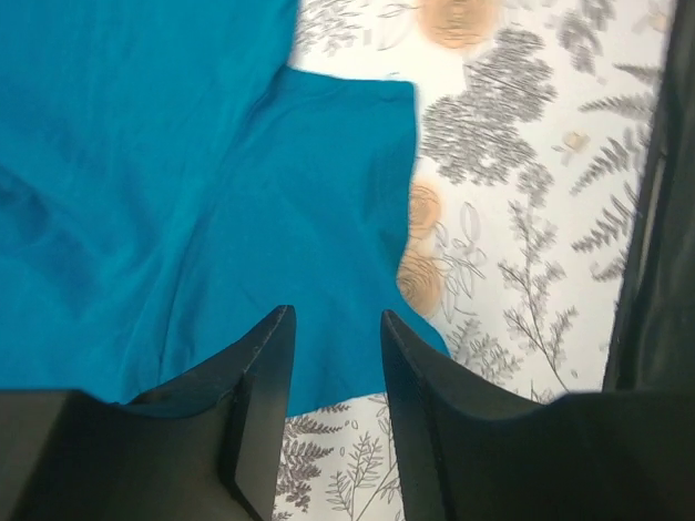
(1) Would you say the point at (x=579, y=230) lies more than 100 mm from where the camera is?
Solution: Yep
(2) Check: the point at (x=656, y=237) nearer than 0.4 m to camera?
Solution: Yep
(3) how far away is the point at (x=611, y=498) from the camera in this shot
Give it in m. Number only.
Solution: 0.030
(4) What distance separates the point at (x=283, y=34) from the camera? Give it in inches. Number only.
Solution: 8.8
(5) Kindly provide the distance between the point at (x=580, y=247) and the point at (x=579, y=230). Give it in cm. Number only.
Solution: 0.9
